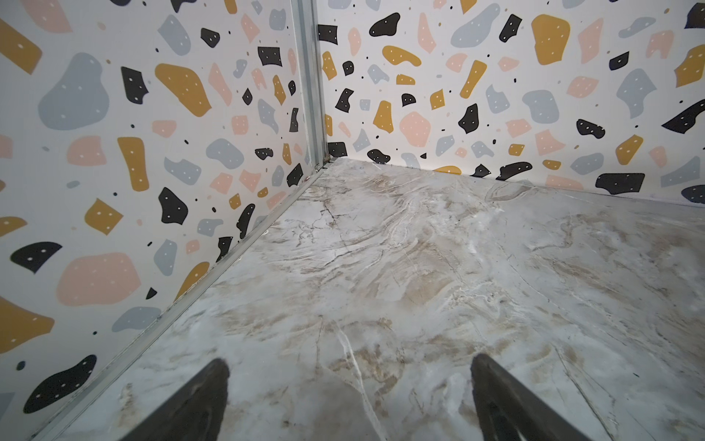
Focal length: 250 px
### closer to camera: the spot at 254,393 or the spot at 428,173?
the spot at 254,393

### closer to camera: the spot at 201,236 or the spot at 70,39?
the spot at 70,39

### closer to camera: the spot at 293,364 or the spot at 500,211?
the spot at 293,364

